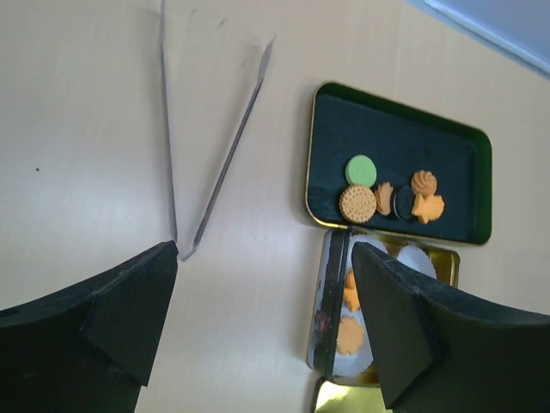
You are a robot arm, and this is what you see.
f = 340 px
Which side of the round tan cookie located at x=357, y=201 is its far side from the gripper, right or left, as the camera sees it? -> Right
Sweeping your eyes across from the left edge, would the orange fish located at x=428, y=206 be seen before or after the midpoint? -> After
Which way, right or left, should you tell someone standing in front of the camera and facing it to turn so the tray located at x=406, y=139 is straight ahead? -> Left
